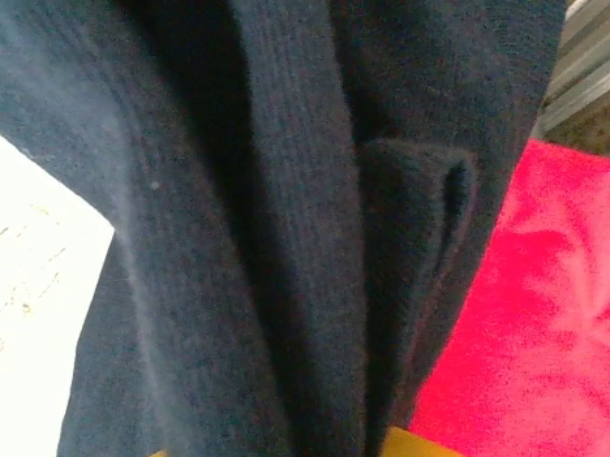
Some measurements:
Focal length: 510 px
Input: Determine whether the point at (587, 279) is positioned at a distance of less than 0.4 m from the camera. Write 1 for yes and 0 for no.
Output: 1
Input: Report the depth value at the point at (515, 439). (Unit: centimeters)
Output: The camera is 18.9 cm from the point at (515, 439).
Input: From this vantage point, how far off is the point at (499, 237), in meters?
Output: Around 0.204 m.
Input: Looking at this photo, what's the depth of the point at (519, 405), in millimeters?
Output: Somewhere near 192 mm.
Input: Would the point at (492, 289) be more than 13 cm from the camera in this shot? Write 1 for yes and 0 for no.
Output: 1
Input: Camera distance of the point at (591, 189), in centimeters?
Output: The depth is 20.4 cm.
